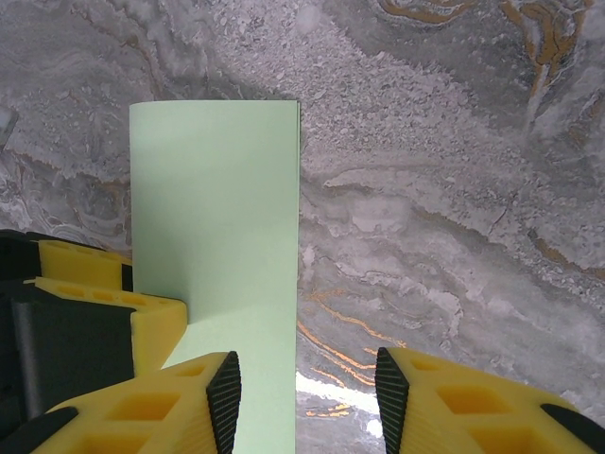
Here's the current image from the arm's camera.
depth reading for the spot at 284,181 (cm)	17
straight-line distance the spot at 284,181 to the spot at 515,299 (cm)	10
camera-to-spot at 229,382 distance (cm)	8
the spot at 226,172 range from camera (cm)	17
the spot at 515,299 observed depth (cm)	13
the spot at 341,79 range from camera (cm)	16
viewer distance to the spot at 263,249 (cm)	17
